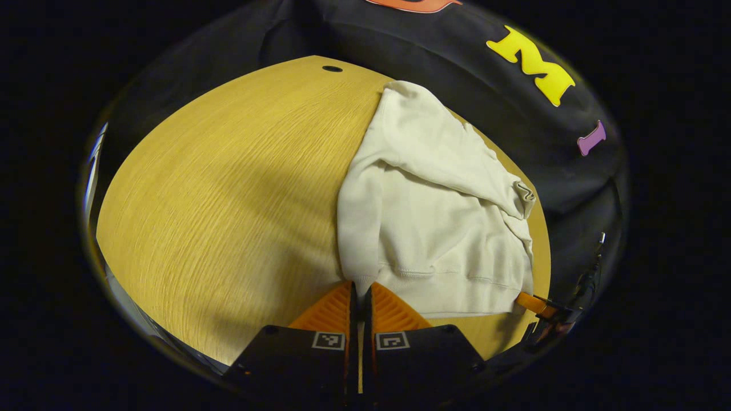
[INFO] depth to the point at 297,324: 7.8 cm
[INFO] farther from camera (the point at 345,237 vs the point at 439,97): The point at 439,97
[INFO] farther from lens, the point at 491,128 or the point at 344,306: The point at 491,128
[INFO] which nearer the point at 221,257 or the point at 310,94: The point at 221,257
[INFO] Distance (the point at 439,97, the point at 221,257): 66.6 cm
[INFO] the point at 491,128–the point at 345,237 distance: 66.7 cm
